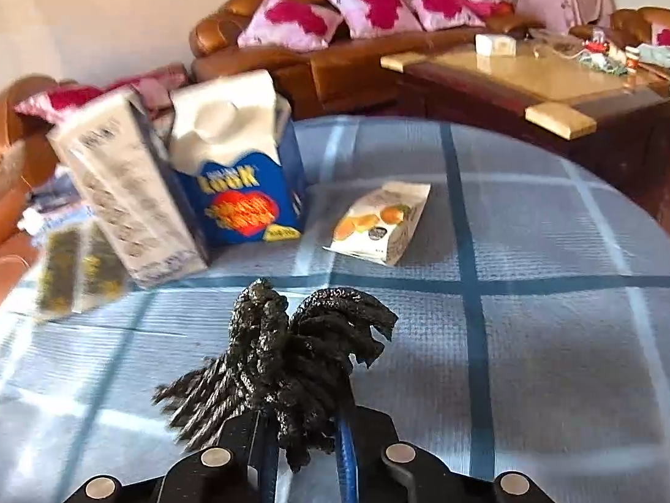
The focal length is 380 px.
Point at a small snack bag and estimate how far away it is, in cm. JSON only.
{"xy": [375, 229], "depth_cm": 21.7}
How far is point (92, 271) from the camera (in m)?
0.281
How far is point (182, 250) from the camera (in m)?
0.247
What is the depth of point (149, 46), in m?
1.952
